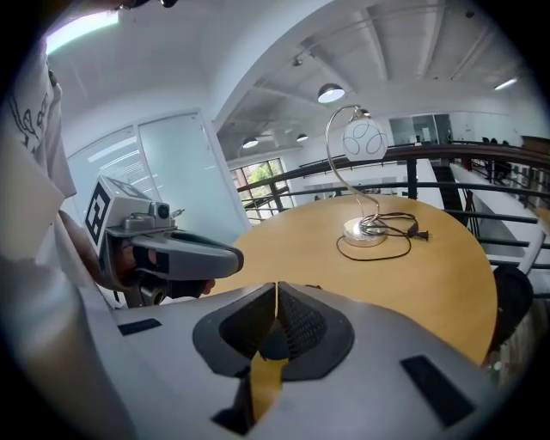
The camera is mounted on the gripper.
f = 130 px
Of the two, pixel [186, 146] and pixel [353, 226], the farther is pixel [186, 146].
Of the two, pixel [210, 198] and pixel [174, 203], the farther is pixel [210, 198].
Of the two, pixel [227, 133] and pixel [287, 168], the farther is pixel [287, 168].
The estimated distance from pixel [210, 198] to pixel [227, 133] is 12 ft.
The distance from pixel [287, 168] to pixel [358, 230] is 20 ft.
